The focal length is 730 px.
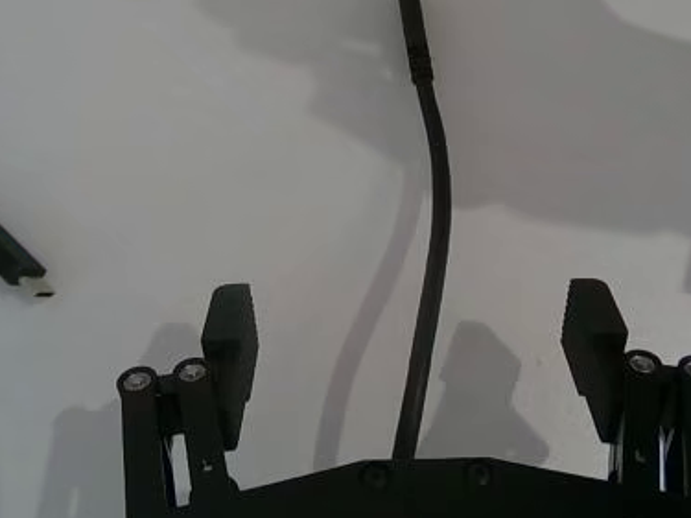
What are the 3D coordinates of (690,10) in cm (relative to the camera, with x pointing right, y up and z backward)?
(11.6, 8.4, -23.4)

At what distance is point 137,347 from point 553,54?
0.503 feet

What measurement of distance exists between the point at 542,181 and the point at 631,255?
0.033 m

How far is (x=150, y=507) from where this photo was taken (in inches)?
4.99

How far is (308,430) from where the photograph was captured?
0.191 meters

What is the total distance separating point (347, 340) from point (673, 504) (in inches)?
4.13

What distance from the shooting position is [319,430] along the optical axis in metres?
0.191

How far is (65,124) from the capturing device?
0.709 ft

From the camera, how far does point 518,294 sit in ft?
0.663

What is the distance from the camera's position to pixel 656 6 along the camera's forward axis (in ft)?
0.767

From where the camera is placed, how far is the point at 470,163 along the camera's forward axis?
21.3 centimetres

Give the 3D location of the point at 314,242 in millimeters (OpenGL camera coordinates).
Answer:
(-9, 5, -207)

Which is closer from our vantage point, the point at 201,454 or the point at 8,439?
the point at 201,454

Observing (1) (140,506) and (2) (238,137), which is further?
(2) (238,137)

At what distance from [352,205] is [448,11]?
0.240 feet

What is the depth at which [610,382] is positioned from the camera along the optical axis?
0.478 feet

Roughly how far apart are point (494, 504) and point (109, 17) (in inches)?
7.44

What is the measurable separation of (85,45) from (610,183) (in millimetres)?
165

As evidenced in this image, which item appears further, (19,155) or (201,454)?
(19,155)

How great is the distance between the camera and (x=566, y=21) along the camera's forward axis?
23.0 cm

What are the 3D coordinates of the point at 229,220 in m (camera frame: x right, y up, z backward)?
(-0.033, 0.011, -0.208)
